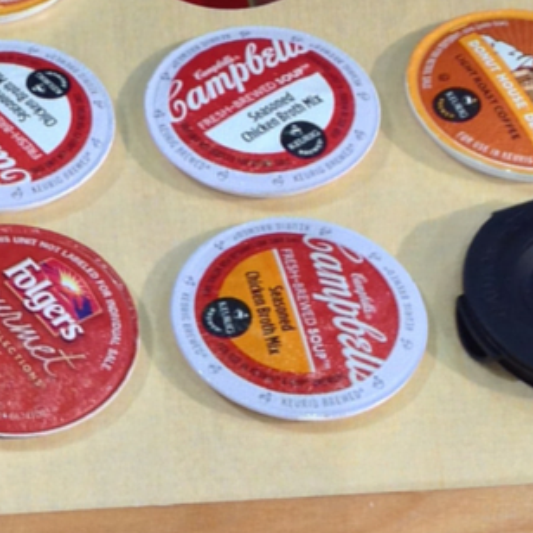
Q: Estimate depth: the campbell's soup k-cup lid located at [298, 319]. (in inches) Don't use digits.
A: Eighteen inches.
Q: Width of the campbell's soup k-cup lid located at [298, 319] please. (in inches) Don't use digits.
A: Two inches.
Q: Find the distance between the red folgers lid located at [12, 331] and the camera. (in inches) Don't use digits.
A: Eighteen inches.
